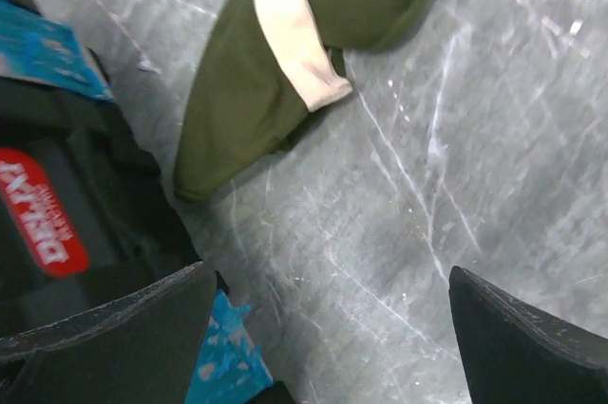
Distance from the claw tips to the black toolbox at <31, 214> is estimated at 6.5 inches.
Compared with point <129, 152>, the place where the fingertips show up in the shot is lower.
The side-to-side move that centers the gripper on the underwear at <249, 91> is 2.7 inches left.
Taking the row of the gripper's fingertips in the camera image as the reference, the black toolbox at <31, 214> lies above it.
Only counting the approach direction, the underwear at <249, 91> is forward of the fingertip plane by 7.3 inches.
